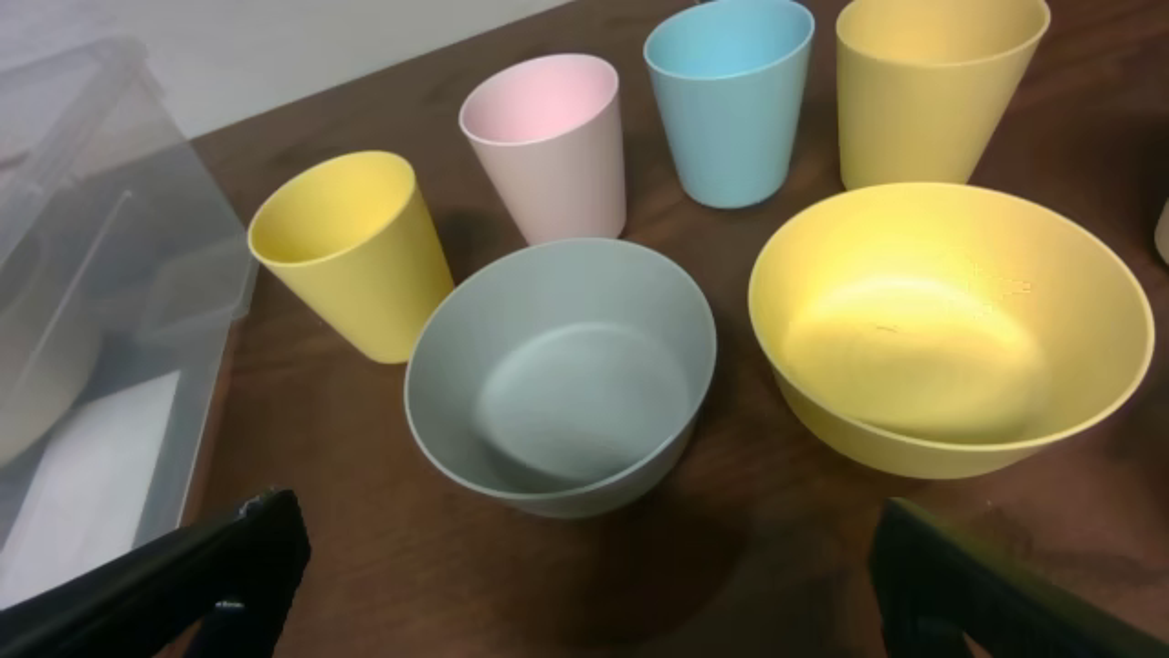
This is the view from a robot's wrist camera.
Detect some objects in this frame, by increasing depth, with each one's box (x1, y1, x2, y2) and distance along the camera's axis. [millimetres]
- yellow cup: [837, 0, 1050, 188], 229 mm
- yellow bowl: [749, 183, 1154, 479], 244 mm
- light blue cup: [645, 0, 815, 208], 246 mm
- gray bowl: [405, 239, 716, 517], 270 mm
- clear plastic container: [0, 40, 254, 607], 274 mm
- yellow cup: [248, 152, 453, 364], 299 mm
- pink cup: [460, 55, 627, 245], 314 mm

